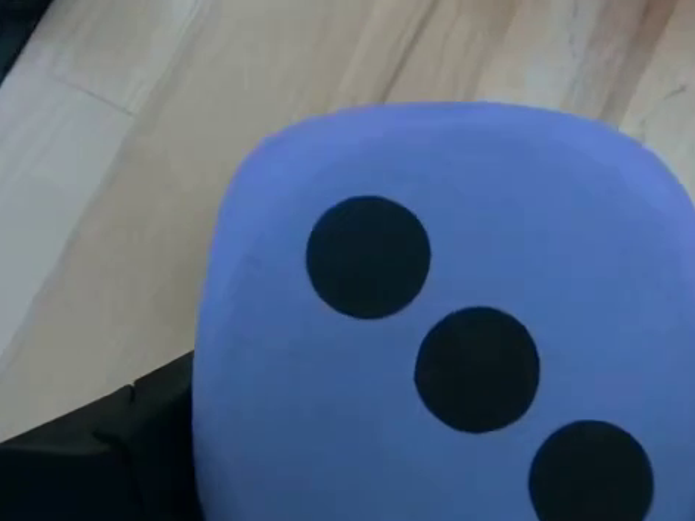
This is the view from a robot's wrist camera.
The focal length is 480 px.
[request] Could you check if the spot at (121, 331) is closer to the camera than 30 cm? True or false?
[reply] True
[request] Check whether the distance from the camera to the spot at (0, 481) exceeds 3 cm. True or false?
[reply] True
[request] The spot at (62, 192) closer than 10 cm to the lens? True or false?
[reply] False
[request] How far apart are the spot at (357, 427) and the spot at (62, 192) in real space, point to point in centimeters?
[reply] approx 13.7 cm
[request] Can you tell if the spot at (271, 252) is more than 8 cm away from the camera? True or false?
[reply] False
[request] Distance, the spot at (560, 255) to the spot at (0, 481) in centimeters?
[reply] They're about 6.4 cm apart.
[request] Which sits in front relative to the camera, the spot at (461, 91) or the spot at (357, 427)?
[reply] Closer: the spot at (357, 427)
